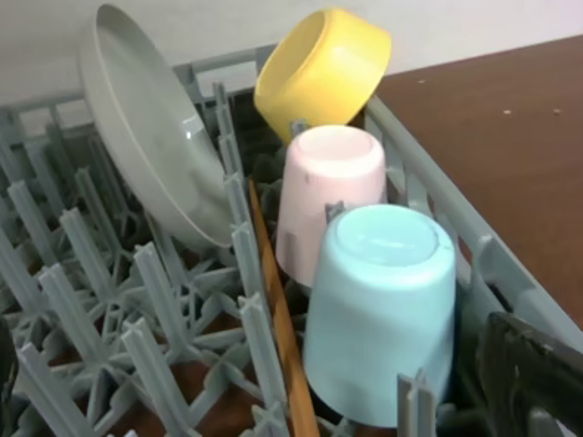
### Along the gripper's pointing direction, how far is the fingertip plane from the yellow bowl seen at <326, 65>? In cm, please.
26.0 centimeters.

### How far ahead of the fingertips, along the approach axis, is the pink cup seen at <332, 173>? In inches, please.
6.6 inches.

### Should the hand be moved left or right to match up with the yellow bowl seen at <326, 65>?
Right.

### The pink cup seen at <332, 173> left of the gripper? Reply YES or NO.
NO.

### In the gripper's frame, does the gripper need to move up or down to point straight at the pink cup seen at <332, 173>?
Down.

